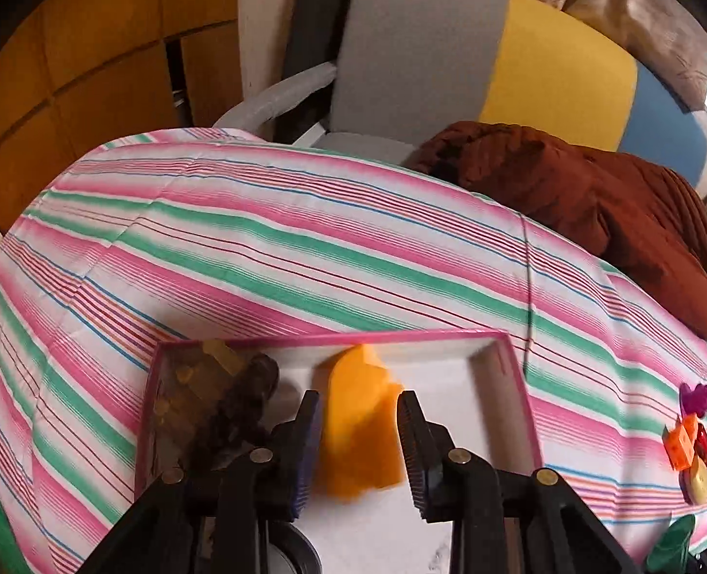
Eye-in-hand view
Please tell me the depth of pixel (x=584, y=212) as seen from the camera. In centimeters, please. Pixel (x=584, y=212) sits about 23.2 cm away.
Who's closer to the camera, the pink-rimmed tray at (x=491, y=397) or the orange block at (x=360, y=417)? The orange block is nearer the lens.
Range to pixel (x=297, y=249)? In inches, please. Maybe 8.1 in.
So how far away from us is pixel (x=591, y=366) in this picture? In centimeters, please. About 16.1 cm from the camera.
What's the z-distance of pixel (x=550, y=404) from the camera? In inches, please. The depth is 5.7 in.
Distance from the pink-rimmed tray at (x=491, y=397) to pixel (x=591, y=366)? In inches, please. Around 4.0 in, point to point.
